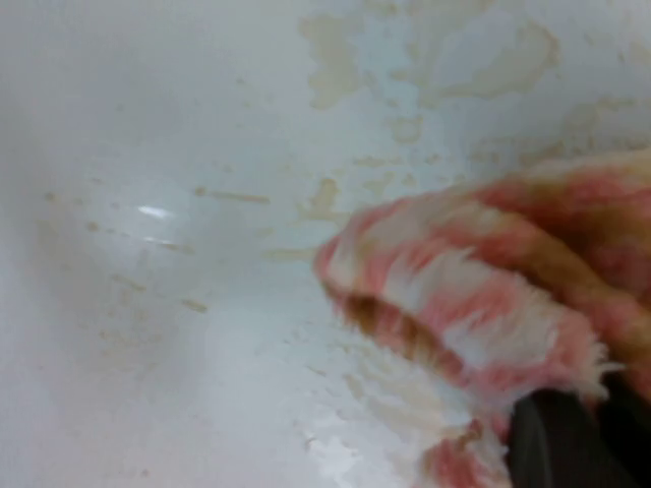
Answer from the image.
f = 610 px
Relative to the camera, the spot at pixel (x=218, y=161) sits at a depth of 0.212 metres.
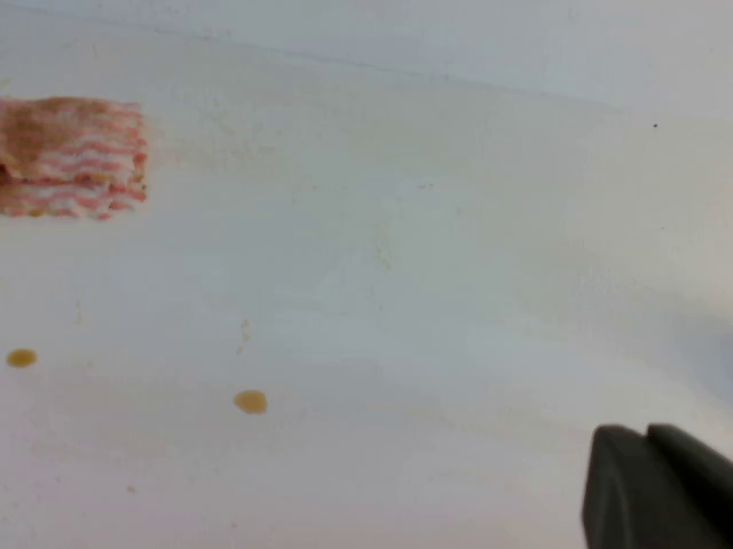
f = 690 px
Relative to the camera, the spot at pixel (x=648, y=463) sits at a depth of 0.098 metres.
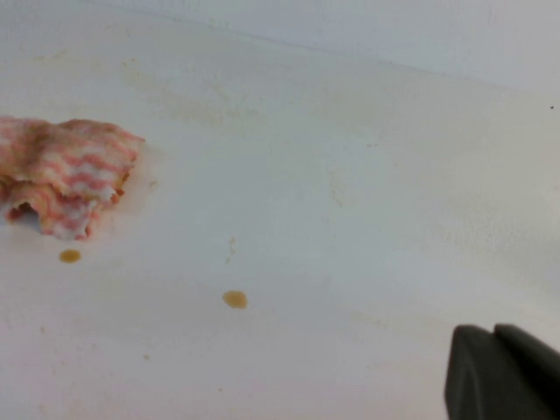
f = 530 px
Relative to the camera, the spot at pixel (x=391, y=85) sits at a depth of 0.510 metres.
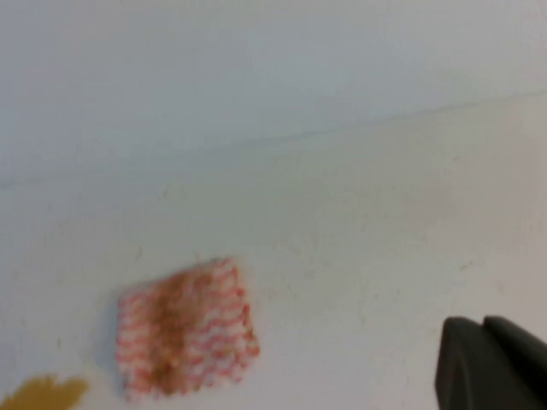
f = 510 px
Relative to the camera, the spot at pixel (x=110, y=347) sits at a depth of 0.435 metres.
